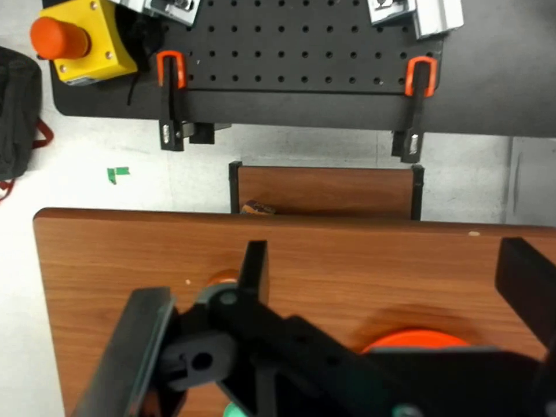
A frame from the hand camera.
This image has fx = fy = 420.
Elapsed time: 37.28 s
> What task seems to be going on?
The gripper seems to be held over a wooden table with a few objects on it, but the exact task isn't clear.
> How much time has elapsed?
The elapsed time is 37.28 s.
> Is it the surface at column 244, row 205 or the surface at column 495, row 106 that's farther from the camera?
The surface at column 244, row 205
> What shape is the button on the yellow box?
The button on the yellow box is round.
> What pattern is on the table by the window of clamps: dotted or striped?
Dotted
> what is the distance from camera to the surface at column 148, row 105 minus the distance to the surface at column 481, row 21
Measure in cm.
Approximately 9.9cm
